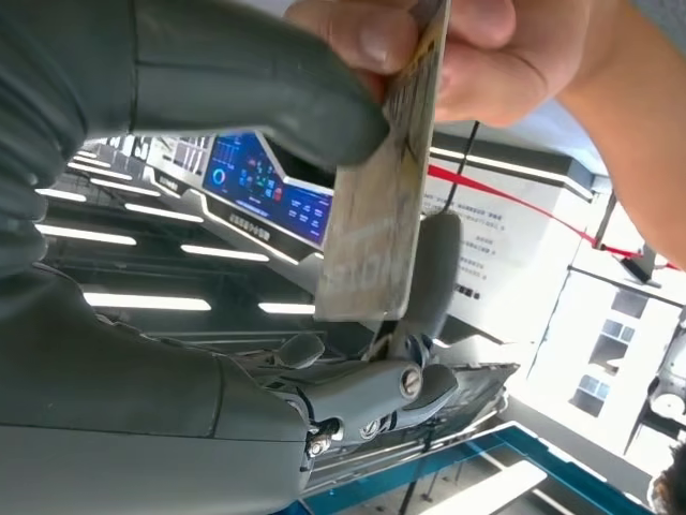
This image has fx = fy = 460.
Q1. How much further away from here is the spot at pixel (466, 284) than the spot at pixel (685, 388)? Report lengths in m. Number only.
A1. 4.10

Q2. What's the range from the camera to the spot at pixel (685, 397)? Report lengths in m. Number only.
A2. 1.35

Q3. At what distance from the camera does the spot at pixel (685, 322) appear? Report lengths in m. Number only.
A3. 1.38

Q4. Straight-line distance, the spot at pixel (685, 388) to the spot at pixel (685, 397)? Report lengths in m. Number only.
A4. 0.03

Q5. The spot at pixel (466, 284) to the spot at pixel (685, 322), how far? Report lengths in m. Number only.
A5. 4.09

